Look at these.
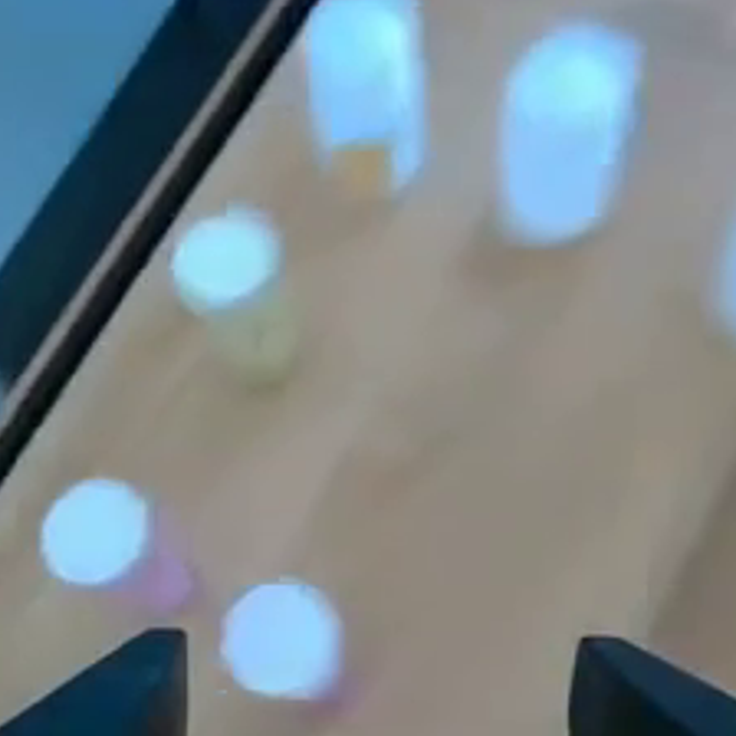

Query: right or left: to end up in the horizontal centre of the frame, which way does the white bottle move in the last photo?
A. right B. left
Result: B
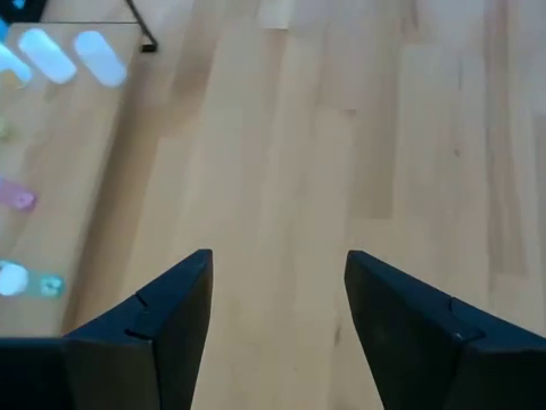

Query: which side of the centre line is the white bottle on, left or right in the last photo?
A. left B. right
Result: A
